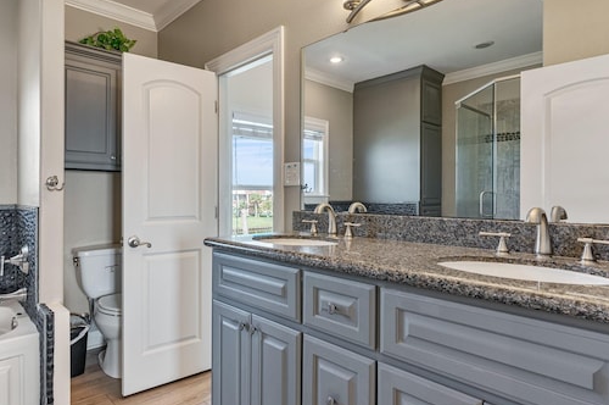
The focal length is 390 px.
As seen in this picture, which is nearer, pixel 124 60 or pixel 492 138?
pixel 492 138

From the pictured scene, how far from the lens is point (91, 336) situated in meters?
2.80

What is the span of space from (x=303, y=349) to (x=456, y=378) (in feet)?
1.58

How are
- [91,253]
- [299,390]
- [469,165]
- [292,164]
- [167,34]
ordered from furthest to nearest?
[167,34]
[91,253]
[292,164]
[469,165]
[299,390]

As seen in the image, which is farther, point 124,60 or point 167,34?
point 167,34

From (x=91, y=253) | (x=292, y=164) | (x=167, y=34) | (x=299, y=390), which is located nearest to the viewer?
(x=299, y=390)

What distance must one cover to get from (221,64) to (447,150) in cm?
161

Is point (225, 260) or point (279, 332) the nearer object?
point (279, 332)

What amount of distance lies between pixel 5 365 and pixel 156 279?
816 millimetres

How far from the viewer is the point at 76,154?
2345mm

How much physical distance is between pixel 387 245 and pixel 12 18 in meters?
2.79

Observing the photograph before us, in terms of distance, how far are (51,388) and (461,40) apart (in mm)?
2365

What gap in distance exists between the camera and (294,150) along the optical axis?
2080 millimetres

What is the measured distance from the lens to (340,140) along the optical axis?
1958mm

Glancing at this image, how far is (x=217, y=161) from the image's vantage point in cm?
260

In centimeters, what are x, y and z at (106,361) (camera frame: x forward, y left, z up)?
(245, 129, -103)

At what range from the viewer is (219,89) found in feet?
8.55

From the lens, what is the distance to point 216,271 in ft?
5.23

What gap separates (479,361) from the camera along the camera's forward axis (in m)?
0.84

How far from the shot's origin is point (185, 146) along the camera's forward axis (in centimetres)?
243

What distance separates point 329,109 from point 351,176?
368 millimetres

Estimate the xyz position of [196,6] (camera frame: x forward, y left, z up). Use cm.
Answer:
(272, 78, 142)

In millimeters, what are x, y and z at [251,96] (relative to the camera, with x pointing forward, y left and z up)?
(3474, 487, 959)
